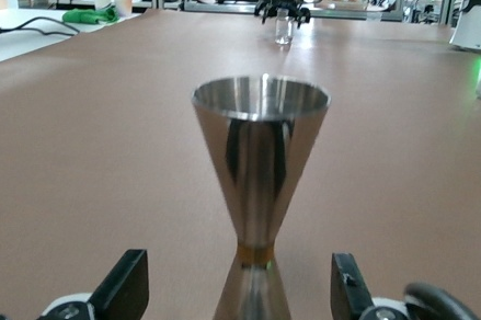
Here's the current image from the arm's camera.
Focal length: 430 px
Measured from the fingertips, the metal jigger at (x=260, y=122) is 3.0 inches away.
